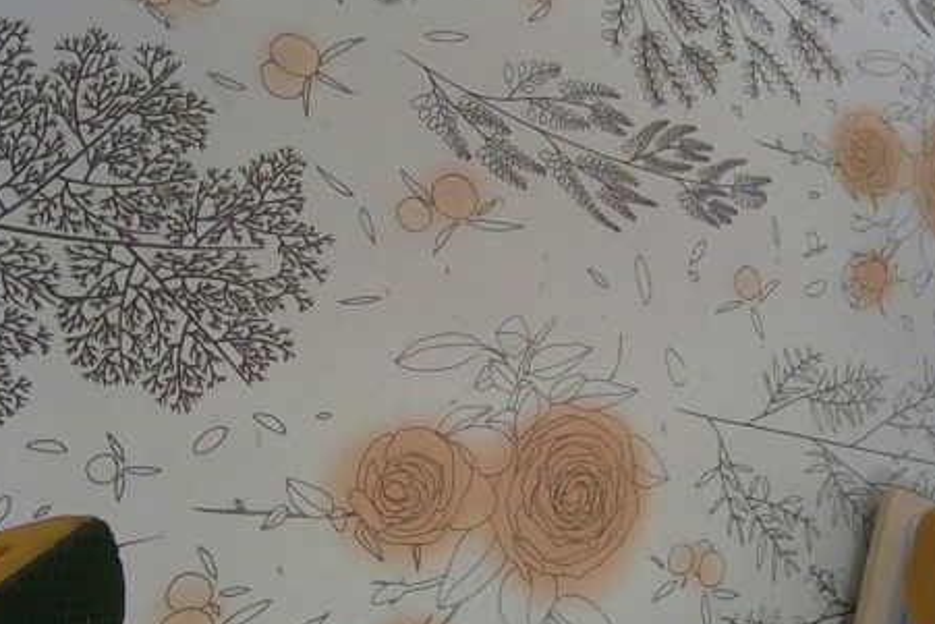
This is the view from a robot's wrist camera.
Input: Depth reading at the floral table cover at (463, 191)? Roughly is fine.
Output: The depth is 195 mm.
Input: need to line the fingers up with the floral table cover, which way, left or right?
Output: My answer: left.
